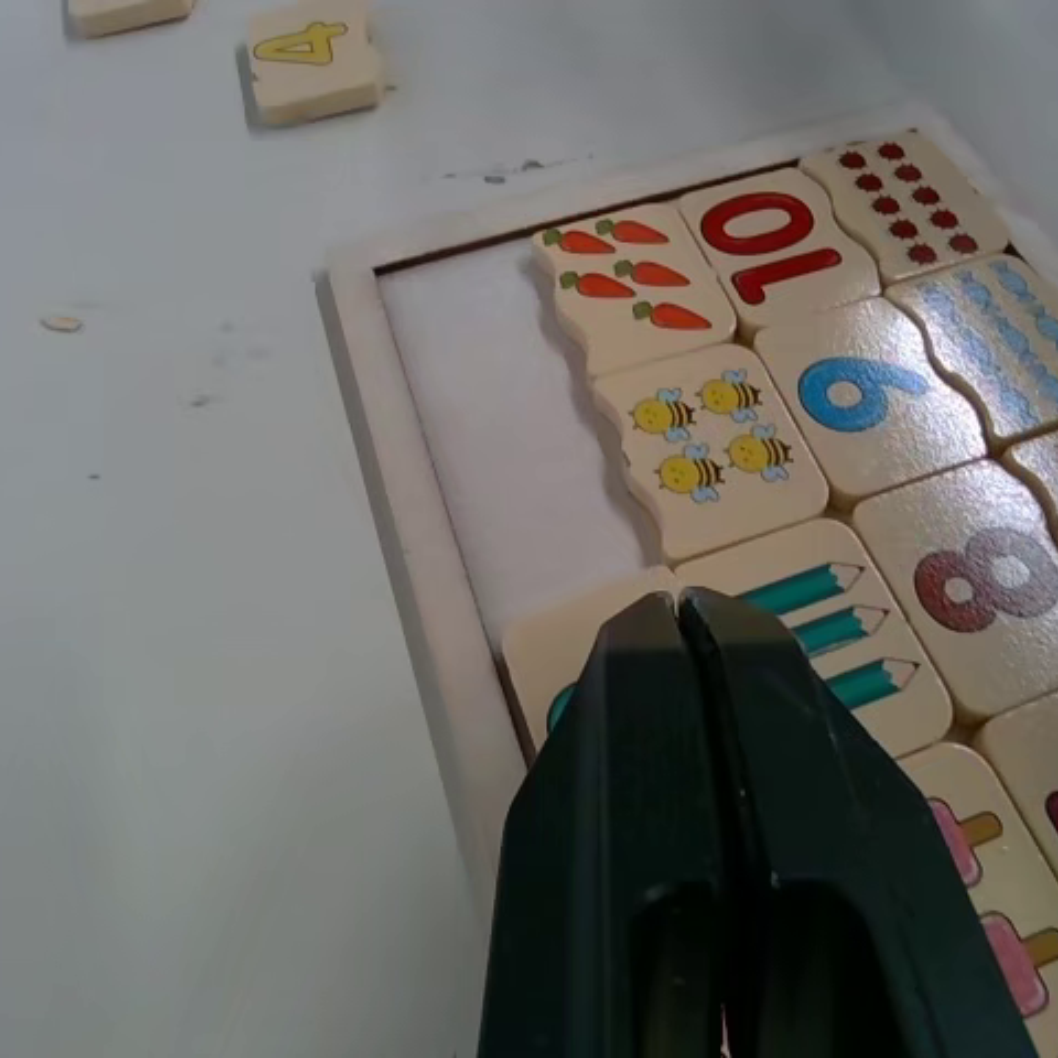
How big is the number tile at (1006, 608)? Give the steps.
Physical size ≈ 3.5 cm
Edges: (934, 476), (1051, 691)
Size in the image = sqrt((1051 - 934)^2 + (691 - 476)^2) = 245 px
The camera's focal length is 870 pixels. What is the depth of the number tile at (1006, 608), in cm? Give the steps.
Distance from the camera = focal length * physical size / size in the image = 870 * 3.5 / 245 = 12.4 cm
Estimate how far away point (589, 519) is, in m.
0.133
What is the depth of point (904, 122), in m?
0.182
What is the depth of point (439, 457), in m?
0.140
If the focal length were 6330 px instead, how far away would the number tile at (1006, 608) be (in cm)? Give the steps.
Distance from the camera = focal length * physical size / size in the image = 6330 * 3.5 / 245 = 90.4 cm
